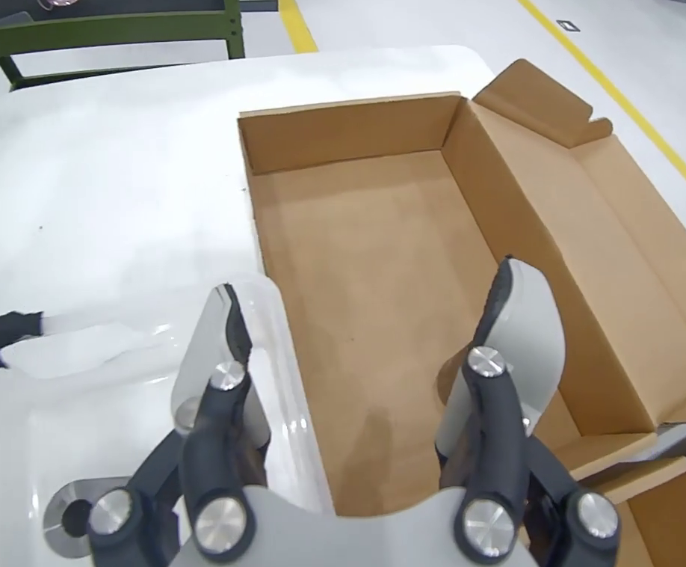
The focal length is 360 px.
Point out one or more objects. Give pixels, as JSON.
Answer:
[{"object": "metal ring", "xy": [66, 509]}]

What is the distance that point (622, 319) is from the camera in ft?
0.815

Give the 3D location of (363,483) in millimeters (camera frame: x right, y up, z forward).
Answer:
(13, -137, 242)

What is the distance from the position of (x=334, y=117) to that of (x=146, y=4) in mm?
770

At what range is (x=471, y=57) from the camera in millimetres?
467

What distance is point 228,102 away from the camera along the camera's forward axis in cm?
40.1

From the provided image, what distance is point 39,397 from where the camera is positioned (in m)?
0.254

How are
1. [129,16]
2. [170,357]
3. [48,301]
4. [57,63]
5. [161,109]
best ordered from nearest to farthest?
[170,357], [48,301], [161,109], [129,16], [57,63]

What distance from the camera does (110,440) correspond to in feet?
0.817

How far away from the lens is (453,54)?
46.7cm

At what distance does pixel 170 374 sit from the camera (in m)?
0.269

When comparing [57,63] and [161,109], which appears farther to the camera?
[57,63]

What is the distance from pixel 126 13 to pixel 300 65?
0.599 meters

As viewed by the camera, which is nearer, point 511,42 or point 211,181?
point 211,181

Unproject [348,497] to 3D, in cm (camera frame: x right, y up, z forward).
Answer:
(0.2, -14.4, 23.7)

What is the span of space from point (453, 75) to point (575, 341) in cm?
37.3

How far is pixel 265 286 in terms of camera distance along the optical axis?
19.8 centimetres

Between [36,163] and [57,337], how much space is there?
0.260 metres
